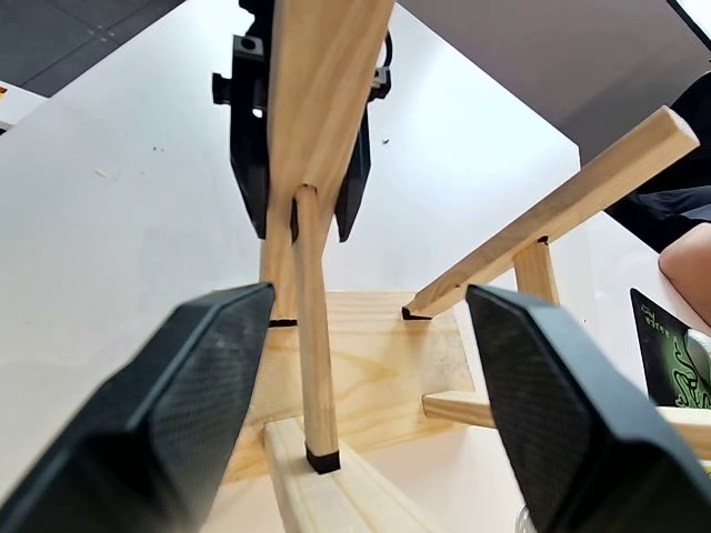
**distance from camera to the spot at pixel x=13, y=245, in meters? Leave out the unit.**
0.224

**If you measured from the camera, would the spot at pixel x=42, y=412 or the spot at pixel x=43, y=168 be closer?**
spot at pixel x=42, y=412

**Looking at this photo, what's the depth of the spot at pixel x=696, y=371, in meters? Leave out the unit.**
0.552

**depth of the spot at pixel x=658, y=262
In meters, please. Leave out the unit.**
0.650

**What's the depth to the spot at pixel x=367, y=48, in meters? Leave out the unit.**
0.111

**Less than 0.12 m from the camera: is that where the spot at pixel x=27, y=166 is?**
no

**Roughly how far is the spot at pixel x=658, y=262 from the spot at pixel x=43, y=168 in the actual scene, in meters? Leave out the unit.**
0.905

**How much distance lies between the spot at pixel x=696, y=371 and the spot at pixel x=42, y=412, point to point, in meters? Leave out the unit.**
0.826

